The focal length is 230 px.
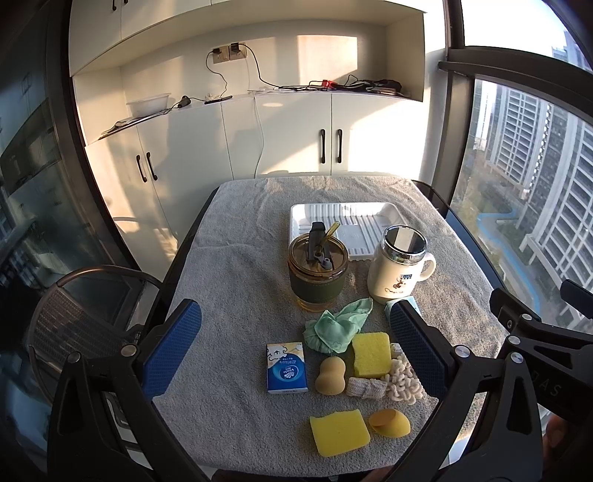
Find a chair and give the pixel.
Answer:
(74, 326)

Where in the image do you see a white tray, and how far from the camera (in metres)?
[347, 224], 0.547 metres

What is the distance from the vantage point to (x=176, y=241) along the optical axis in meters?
1.065

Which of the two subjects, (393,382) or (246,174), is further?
(246,174)

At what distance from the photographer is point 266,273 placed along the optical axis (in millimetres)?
439

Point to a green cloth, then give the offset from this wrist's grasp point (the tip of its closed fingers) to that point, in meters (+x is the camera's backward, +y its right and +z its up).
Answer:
(335, 326), offset (-0.159, 0.056, -0.086)

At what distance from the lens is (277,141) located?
767mm

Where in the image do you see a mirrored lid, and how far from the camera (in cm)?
[404,241], 32.3 cm

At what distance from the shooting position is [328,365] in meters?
0.267

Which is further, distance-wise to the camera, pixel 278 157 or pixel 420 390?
pixel 278 157

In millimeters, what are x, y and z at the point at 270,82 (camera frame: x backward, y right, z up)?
(-944, -117, 768)

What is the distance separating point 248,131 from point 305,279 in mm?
634

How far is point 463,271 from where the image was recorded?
40.3cm

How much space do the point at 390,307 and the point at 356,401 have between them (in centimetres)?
16.0

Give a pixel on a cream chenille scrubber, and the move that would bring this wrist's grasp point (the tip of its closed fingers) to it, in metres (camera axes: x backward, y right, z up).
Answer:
(404, 378), offset (-0.107, 0.148, -0.155)

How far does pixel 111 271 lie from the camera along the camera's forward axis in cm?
56.8

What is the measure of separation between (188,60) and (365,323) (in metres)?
1.319

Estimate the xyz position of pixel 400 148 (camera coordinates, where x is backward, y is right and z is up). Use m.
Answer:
(-0.777, 0.414, 0.347)

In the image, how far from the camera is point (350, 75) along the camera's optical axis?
914 mm

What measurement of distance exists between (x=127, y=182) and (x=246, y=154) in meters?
0.601

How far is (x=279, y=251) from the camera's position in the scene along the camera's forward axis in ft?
1.602

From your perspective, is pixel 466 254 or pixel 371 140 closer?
pixel 466 254
